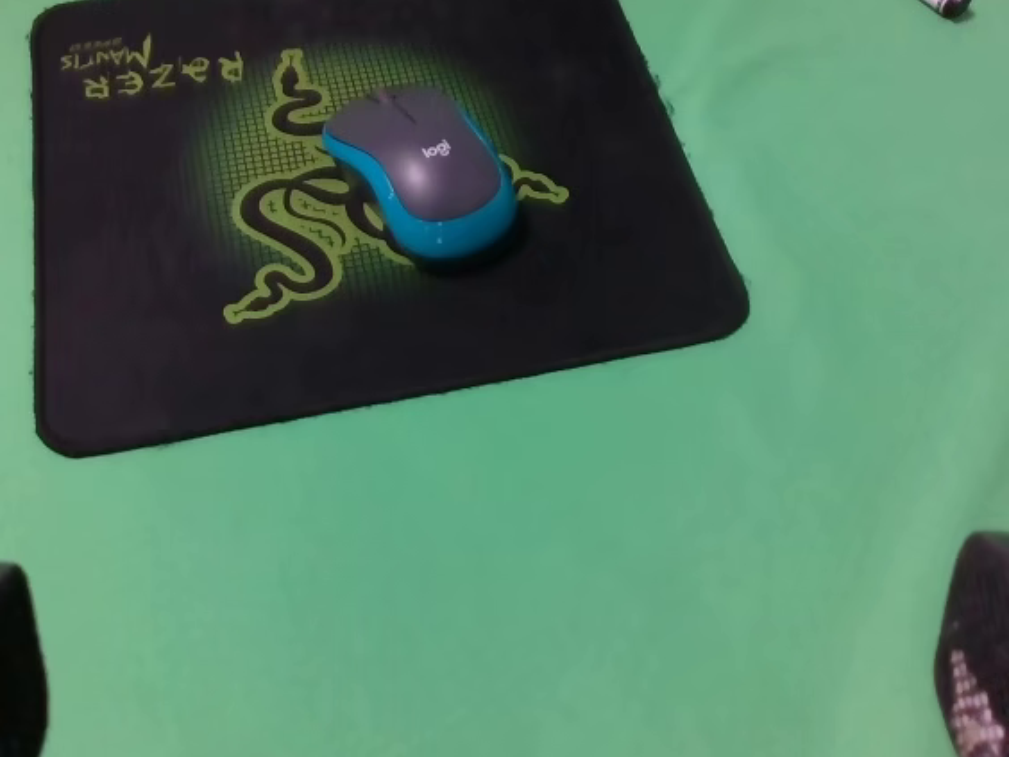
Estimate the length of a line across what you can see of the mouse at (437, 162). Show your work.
Actual size ≈ 5.1 cm
Edge pixels: (379, 206), (480, 130)
Apparent size = √((480 − 379)² + (206 − 130)²) = 126 px
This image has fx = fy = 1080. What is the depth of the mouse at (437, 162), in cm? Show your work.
Distance = focal length × actual size ÷ apparent size = 1080 × 5.1 ÷ 126 = 43.7 cm
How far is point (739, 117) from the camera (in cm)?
48.4
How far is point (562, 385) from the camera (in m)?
0.409
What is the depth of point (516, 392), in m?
0.407
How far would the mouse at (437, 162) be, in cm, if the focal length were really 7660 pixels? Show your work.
Distance = focal length × actual size ÷ apparent size = 7660 × 5.1 ÷ 126 = 310.0 cm
